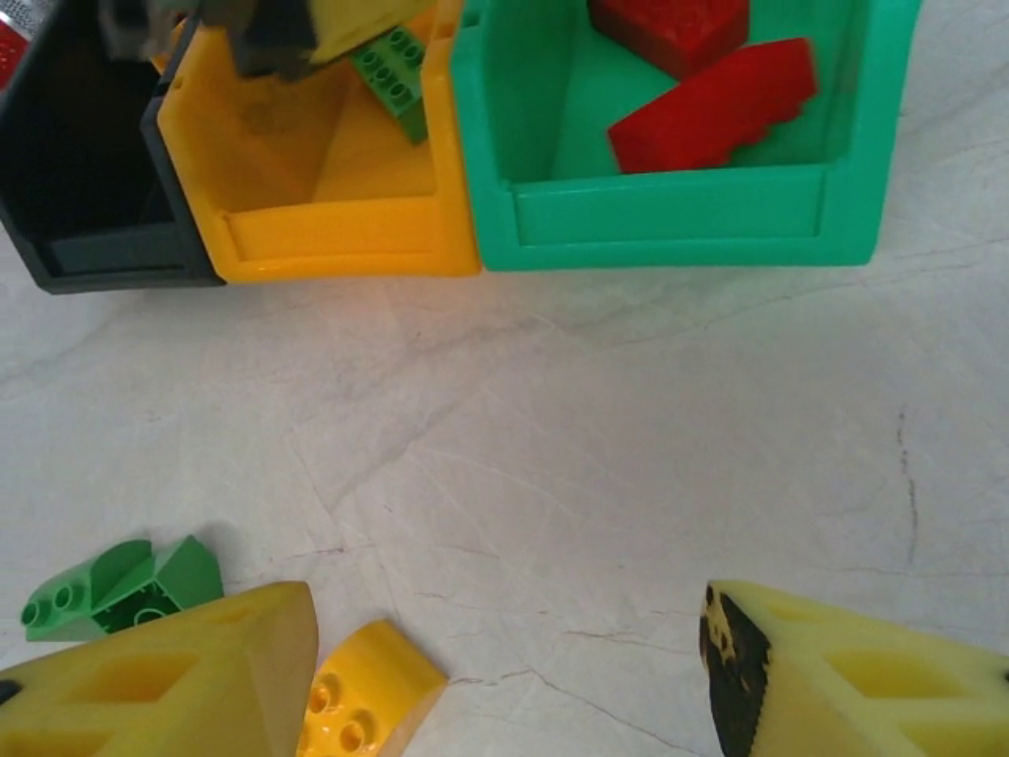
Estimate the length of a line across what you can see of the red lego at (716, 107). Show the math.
True size ≈ 3.0 cm
Edges: (697, 75), (739, 146)
Size in pixels = √((739 − 697)² + (146 − 75)²) = 82 px
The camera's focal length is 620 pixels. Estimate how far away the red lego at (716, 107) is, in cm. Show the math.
Depth = focal length × true size ÷ size in pixels = 620 × 3.0 ÷ 82 = 22.7 cm
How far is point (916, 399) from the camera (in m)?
0.182
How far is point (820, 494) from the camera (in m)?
0.181
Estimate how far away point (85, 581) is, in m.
0.229
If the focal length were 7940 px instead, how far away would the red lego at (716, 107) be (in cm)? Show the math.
Depth = focal length × true size ÷ size in pixels = 7940 × 3.0 ÷ 82 = 290.5 cm
